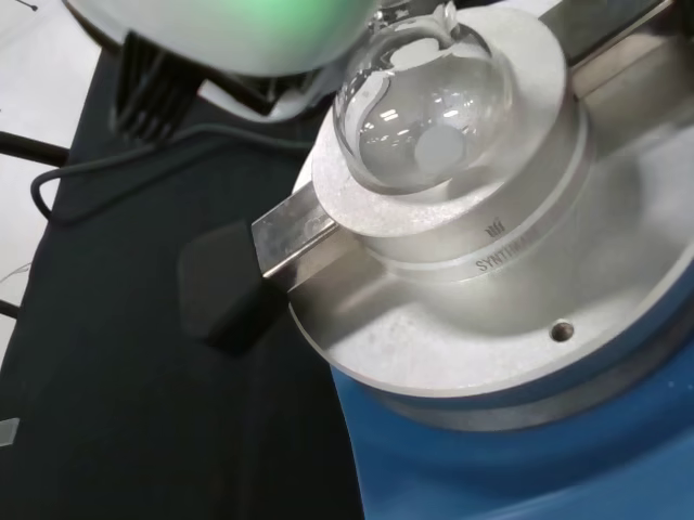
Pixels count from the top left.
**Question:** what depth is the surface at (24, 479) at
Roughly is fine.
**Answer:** 40 cm

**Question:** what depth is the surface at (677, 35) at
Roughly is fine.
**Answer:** 18 cm

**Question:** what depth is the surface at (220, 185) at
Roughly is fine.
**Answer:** 44 cm

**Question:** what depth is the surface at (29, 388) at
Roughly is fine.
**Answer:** 44 cm

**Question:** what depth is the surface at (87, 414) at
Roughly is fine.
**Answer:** 40 cm

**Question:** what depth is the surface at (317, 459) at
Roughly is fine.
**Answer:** 30 cm

